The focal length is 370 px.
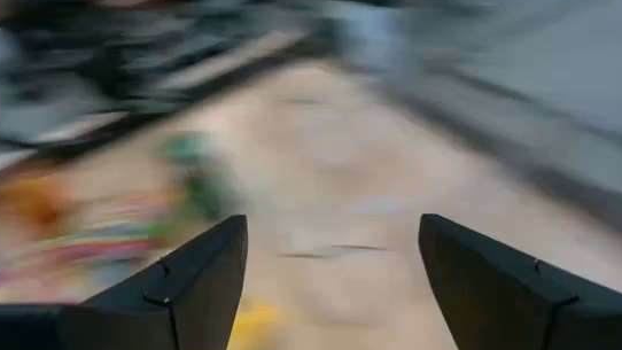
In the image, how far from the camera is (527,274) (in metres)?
0.069

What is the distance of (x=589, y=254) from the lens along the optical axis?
0.295 m

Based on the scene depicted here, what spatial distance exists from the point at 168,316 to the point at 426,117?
0.465 metres

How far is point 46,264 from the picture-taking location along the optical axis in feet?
1.310

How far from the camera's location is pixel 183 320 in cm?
6.2

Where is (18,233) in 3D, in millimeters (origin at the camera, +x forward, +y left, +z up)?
(520, 426, -85)

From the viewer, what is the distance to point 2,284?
0.385 m

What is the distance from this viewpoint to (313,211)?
1.339 feet

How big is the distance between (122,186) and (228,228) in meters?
0.528

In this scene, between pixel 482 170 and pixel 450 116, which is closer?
pixel 482 170

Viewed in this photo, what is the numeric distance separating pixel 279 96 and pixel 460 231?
577mm

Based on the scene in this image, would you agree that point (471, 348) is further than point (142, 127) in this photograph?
No

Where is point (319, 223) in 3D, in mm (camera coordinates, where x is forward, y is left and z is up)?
(392, -9, -50)

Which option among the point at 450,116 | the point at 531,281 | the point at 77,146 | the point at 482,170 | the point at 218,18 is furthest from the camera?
the point at 218,18

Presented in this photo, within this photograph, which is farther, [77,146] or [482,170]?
[77,146]

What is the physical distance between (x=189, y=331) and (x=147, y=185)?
0.517 m

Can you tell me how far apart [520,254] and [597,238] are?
29.2cm

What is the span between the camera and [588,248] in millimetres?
298

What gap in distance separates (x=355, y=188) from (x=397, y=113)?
0.153m

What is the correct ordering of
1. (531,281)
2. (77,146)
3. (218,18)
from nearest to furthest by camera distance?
(531,281)
(77,146)
(218,18)

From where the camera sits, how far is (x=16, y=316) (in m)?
0.034

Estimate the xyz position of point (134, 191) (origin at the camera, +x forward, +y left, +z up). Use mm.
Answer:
(531, 258, -23)

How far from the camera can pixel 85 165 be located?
0.632 m
